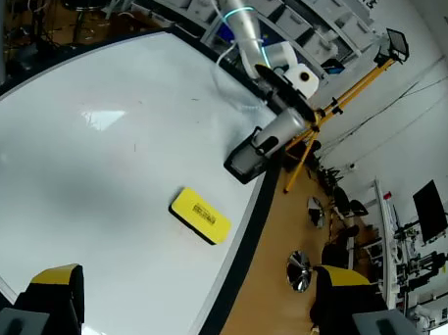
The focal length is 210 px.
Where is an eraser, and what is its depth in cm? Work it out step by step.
Pixel: (200, 215)
Edges: (175, 196), (227, 238)
Size in pixels = √((227 - 175)² + (238 - 196)²) = 67 px
Actual size ≈ 11.7 cm
Distance from the camera = focal length × actual size / size in pixels = 210 × 11.7 / 67 = 36.7 cm
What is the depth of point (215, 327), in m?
0.29
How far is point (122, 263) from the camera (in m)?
0.27
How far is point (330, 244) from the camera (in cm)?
136.9
